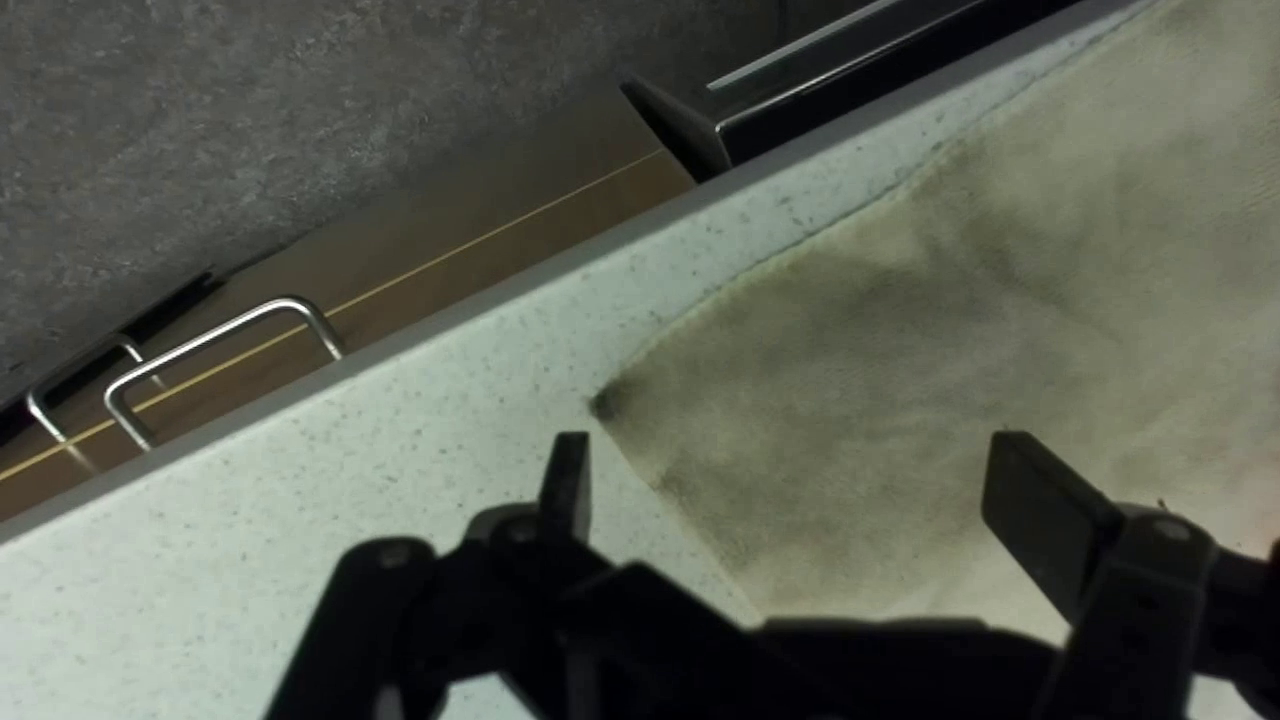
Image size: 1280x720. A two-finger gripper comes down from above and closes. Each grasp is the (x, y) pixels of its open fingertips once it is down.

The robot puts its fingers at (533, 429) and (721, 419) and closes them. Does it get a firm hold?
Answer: Yes

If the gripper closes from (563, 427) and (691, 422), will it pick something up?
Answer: Yes

